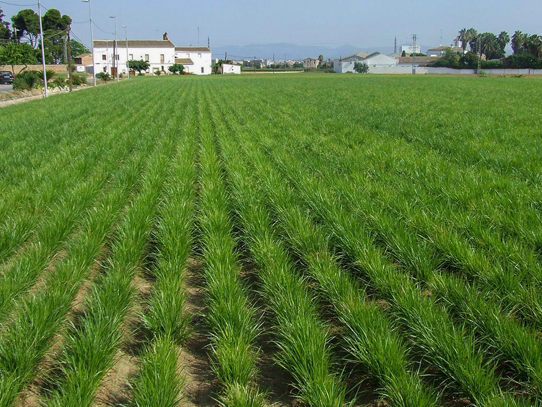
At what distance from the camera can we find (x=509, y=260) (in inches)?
159

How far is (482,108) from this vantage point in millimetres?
16436

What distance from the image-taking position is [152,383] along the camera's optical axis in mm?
2657

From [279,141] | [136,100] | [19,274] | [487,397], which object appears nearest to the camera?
[487,397]

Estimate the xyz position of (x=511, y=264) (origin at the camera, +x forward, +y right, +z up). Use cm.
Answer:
(394, 195, -49)

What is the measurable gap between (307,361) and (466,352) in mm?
917

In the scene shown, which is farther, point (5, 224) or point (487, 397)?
point (5, 224)

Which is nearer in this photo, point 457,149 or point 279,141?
point 457,149

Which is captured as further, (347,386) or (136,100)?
(136,100)

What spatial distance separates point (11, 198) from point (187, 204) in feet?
7.44

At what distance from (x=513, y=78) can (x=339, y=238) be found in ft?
202

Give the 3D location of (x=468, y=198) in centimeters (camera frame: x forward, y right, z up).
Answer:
(581, 237, 5)

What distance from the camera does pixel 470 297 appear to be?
3.41m

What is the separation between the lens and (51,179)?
7.26 metres

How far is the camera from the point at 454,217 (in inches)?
202

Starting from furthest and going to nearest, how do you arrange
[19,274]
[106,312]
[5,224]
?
[5,224], [19,274], [106,312]

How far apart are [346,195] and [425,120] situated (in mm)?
8258

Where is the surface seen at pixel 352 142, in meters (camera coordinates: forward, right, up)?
(10.08, 1.68, 1.26)

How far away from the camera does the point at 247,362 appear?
2.93 meters

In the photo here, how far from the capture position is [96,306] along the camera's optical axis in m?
3.49

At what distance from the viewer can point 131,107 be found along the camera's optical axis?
19.8m

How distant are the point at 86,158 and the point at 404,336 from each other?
752 cm

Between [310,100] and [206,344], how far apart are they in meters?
19.7
